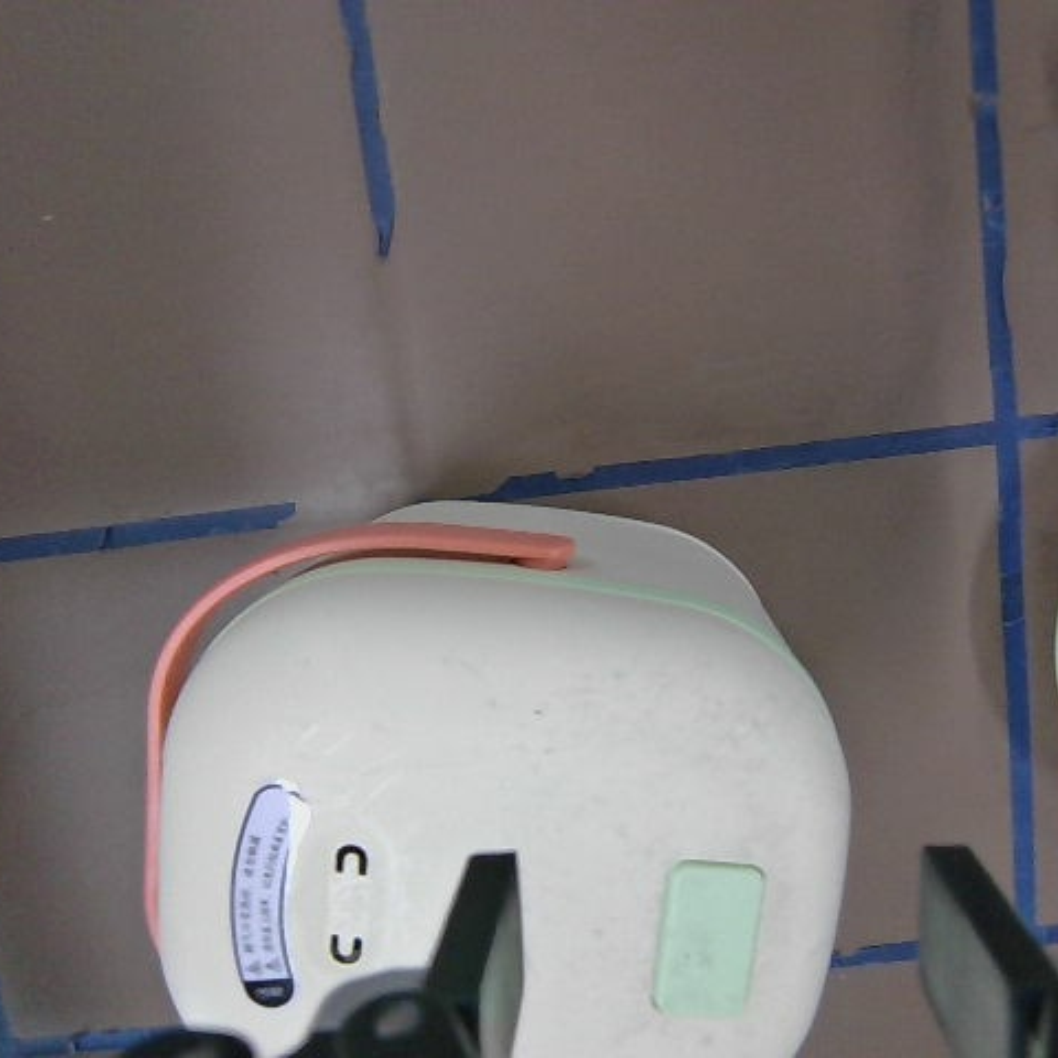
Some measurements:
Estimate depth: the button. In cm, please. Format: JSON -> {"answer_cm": 26.7}
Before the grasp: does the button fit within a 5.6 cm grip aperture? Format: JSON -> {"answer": true}
